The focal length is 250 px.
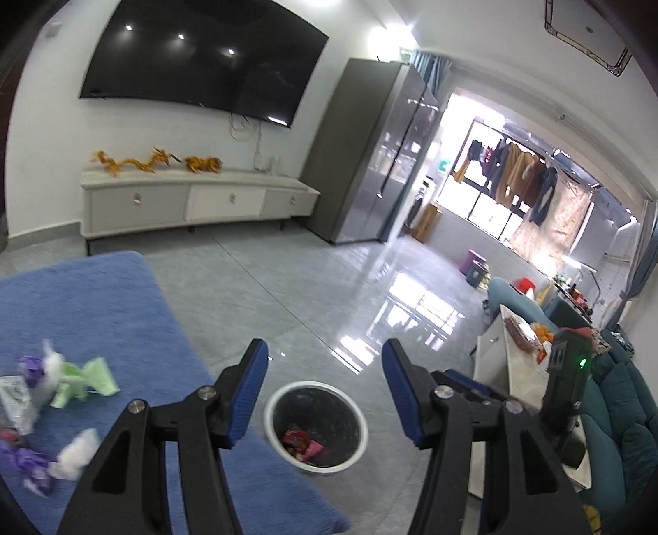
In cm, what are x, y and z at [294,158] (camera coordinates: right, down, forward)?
(-26.8, -104.1, 201.7)

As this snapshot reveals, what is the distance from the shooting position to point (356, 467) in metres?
0.65

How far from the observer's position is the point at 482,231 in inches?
126.76

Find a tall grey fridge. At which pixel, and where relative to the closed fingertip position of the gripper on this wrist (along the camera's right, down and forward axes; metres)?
(370, 152), offset (0.352, -1.000, 1.633)

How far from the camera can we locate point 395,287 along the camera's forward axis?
194.4cm

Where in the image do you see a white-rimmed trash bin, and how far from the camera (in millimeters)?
[272, 412], 498 millimeters

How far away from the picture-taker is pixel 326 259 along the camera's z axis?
1905mm

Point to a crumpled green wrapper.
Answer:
(82,381)

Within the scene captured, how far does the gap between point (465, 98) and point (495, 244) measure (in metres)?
2.14

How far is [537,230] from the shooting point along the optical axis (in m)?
2.70

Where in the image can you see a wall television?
(206, 58)

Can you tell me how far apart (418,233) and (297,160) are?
7.700 feet

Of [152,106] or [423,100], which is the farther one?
[423,100]

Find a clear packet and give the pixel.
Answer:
(17, 403)

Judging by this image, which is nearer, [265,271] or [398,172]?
[265,271]

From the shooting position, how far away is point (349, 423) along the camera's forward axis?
57.0 cm

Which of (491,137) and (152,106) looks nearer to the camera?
(152,106)

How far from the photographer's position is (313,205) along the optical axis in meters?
2.13

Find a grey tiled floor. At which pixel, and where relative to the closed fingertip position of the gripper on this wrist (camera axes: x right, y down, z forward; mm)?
(288,288), offset (-205, 27, 1264)

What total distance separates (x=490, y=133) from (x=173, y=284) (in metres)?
4.18

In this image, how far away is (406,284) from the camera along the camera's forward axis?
2071 millimetres

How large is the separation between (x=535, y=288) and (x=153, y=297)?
429.0 centimetres

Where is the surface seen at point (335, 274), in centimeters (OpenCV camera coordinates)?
(7.0, -2.3, 175.6)
